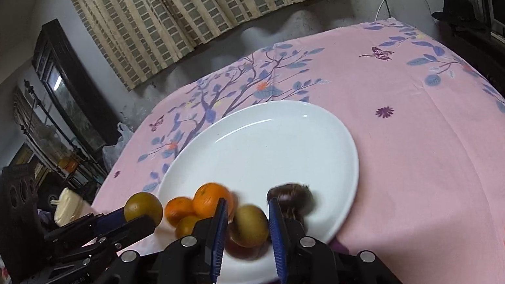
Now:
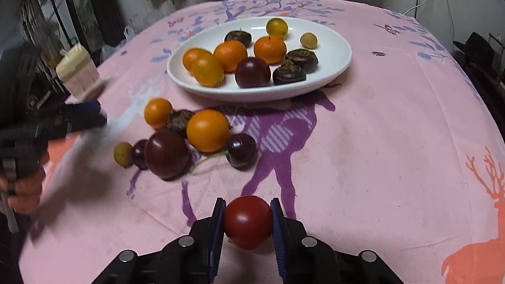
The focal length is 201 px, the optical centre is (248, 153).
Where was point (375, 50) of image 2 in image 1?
[379, 106]
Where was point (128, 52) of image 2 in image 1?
[121, 173]
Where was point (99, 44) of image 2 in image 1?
[100, 143]
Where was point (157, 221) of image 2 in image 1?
out of view
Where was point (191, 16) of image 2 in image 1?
[170, 112]
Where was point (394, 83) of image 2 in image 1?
[415, 164]
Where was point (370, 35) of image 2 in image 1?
[364, 78]
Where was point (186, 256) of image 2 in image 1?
on the gripper
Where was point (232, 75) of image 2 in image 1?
hidden
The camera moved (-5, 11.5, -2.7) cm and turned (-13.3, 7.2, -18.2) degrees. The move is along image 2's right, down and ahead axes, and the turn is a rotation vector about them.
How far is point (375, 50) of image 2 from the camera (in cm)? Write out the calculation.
Same point in image 1: (379, 106)
Lens distortion: too large to triangulate
Estimated depth ≈ 25.6 cm
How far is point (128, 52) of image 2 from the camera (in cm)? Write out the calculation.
Same point in image 1: (121, 173)
Lens distortion: too large to triangulate
Estimated depth ≈ 42.7 cm
